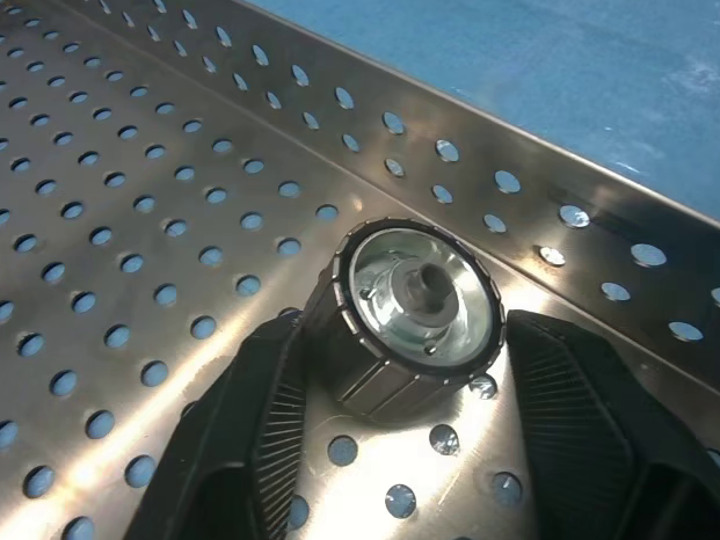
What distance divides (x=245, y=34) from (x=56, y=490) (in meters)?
0.123

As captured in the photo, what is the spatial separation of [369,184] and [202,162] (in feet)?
0.171

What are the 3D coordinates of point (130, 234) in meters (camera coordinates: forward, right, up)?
(0.125, -0.063, 0.010)

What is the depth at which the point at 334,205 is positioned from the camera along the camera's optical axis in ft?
0.434

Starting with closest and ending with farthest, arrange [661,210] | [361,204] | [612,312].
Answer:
[661,210] < [612,312] < [361,204]

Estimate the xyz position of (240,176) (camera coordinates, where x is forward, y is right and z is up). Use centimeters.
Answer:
(13.8, -3.6, 2.8)

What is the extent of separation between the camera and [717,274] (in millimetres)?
84

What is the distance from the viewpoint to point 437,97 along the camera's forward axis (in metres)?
0.103

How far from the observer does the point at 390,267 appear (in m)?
0.092

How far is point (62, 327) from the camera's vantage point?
0.110 m

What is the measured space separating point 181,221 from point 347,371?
7.1 cm

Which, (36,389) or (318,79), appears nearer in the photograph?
(36,389)

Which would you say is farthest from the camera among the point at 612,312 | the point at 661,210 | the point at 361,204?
the point at 361,204

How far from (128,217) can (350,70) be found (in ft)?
0.243

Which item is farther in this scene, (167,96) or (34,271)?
(167,96)

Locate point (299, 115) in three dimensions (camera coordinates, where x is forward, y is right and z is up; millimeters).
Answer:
(137, -18, 47)

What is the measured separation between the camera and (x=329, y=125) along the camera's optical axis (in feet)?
0.434

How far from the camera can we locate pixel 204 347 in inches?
4.25

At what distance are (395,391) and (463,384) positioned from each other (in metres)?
0.012

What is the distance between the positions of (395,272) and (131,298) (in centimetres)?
7.0

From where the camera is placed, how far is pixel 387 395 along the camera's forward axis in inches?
3.41

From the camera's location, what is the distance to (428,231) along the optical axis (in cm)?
9.8

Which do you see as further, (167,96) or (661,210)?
(167,96)
